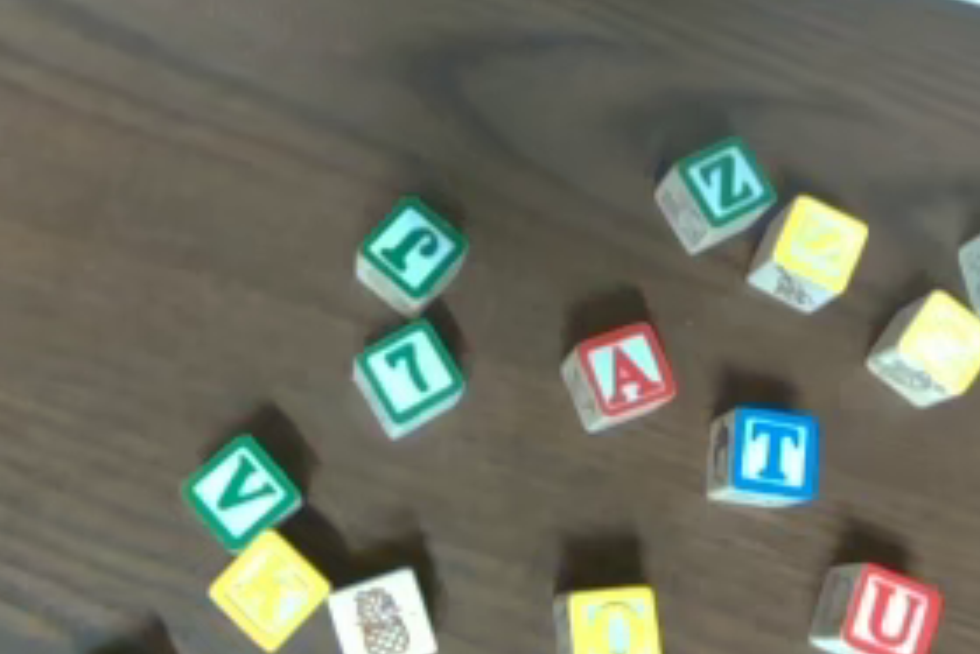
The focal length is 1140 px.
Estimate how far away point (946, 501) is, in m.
0.44
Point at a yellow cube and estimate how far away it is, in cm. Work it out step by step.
Pixel: (267, 589)
Endpoints: (236, 624), (303, 557)
Apparent size = √((303 - 236)² + (624 - 557)²) = 95 px
Actual size ≈ 3.1 cm
Depth = focal length · actual size / apparent size = 1140 · 3.1 / 95 = 37.2 cm
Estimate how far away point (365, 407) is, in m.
0.43
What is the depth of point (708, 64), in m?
0.48
